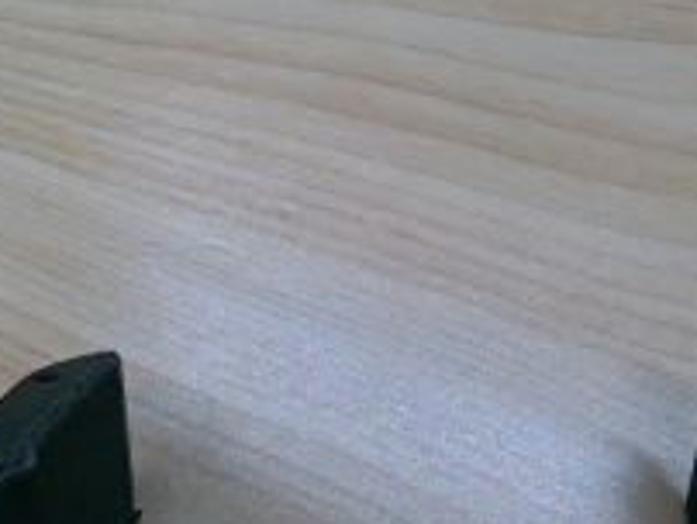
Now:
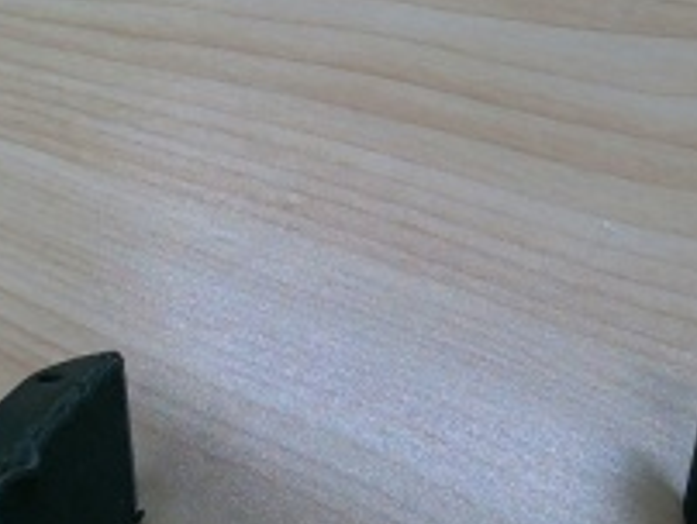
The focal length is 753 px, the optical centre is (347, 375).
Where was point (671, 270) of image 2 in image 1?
[669, 280]
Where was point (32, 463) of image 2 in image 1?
on the gripper
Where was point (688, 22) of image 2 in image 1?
[687, 27]
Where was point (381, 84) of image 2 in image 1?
[377, 90]
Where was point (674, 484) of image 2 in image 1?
[672, 497]
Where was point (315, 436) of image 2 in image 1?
[310, 448]
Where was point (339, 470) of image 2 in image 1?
[334, 483]
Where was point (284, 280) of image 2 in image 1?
[279, 290]
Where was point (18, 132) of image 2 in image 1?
[12, 139]
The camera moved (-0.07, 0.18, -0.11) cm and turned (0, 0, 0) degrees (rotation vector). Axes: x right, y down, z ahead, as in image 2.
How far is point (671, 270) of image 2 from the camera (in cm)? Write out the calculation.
Same point in image 1: (669, 280)
Lens distortion: small
With the camera's turn undone = (669, 280) rotated by (0, 0, 0) degrees = (669, 280)
Disparity in y = 280 - 270 = 10 px
Pixels from centre = 280 - 375 = -95 px
Depth = (focal length · move down - pixels from centre · move ahead) / disparity = (753 · 0.18 - (-95) · (-0.11)) / 10 = (135.54 - 10.45) / 10 = 125.09 / 10 = 12.5 cm
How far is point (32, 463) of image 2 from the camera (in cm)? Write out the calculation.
Same point in image 1: it moves with the camera, so can't triangulate
Depth by eye ≈ 6.6 cm
